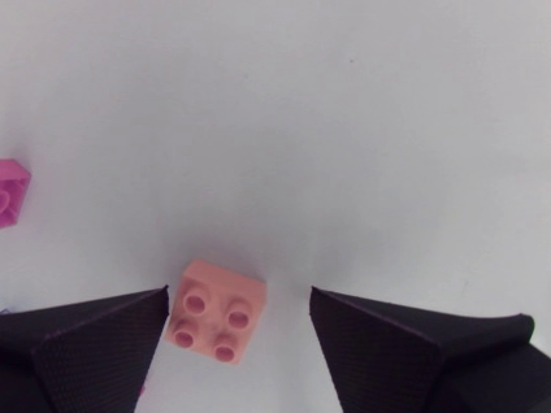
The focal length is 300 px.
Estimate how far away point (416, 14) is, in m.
0.09
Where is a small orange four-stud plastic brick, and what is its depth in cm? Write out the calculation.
Position in the image: (217, 309)
Edge pixels: (175, 298), (255, 325)
Apparent size = sqrt((255 - 175)^2 + (325 - 298)^2) = 84 px
Real size ≈ 3.0 cm
Distance = focal length * real size / apparent size = 300 * 3.0 / 84 = 10.7 cm
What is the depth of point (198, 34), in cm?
10.4
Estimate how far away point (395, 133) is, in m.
0.10
